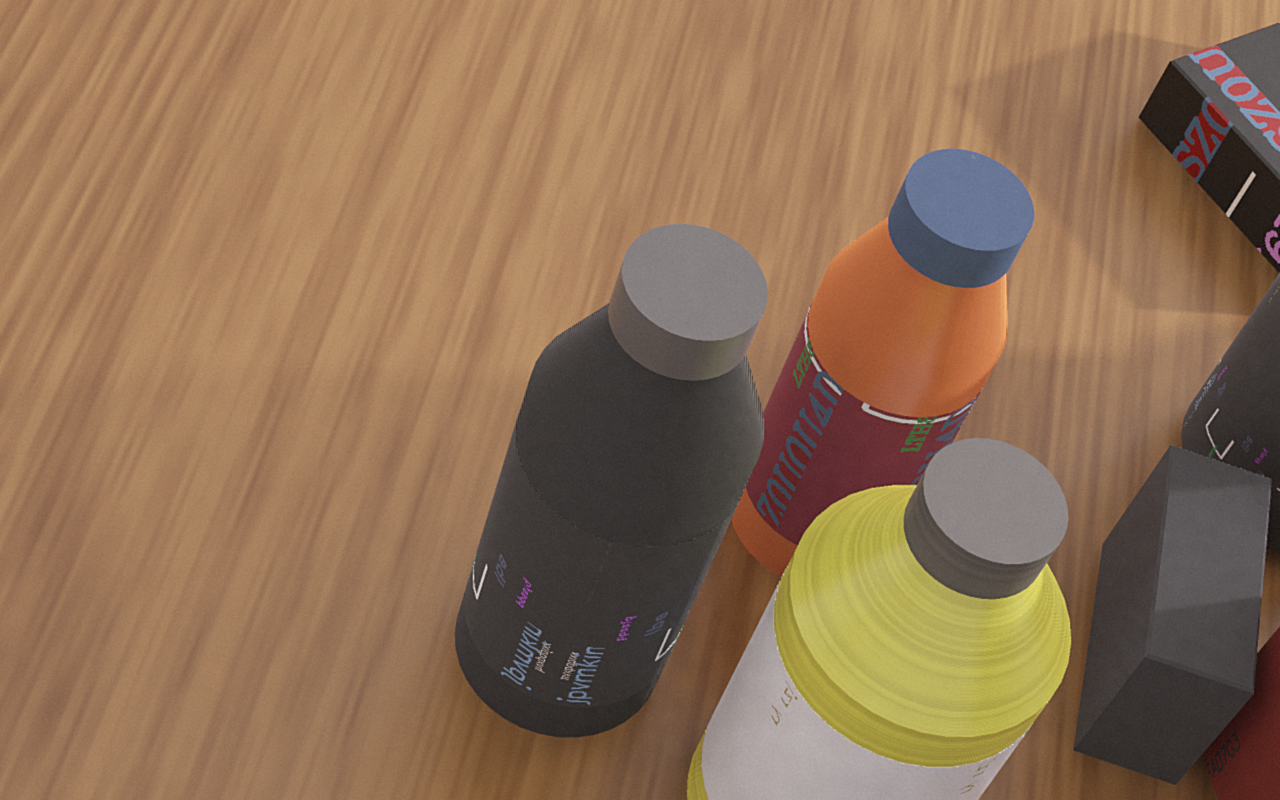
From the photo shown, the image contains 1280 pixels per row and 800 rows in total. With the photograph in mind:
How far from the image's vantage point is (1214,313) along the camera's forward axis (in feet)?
2.271

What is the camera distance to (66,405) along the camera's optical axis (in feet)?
1.911

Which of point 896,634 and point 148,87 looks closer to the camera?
point 896,634

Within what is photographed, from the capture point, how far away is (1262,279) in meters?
0.706

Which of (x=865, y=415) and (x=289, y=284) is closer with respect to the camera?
(x=865, y=415)

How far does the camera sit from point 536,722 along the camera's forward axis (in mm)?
552

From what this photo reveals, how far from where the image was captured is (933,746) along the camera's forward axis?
1.558ft

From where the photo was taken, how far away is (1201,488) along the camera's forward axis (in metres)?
0.585

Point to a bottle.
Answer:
(889,349)

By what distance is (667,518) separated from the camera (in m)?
0.484

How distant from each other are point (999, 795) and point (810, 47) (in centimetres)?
25.8

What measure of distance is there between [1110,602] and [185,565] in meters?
0.234

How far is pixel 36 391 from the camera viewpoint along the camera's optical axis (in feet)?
1.912

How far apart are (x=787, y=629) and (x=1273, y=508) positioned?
0.645ft

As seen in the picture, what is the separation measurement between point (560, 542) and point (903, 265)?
0.100 metres

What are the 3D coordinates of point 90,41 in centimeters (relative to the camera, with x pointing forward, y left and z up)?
(65.8, 15.5, 10.1)

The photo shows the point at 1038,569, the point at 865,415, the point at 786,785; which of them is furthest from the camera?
the point at 865,415

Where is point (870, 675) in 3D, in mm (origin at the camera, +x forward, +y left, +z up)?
(470, -47, -56)
